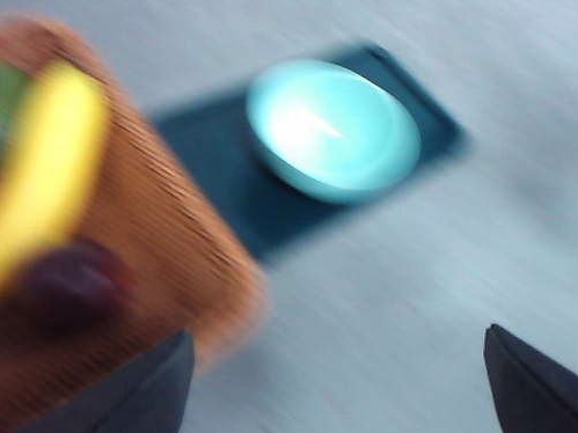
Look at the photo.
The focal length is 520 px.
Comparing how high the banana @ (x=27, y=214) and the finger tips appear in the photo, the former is higher.
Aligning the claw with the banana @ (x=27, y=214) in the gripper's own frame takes 18.6cm left and 3.8cm down.
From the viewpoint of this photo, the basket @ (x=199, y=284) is 33.9cm away.
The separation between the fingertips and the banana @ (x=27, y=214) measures 26.7cm.
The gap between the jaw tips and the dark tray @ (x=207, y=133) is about 35.1cm.
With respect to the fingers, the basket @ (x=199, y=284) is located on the left.
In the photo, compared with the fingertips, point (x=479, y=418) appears lower.
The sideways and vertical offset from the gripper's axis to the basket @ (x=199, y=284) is 9.2cm left and 8.9cm down.
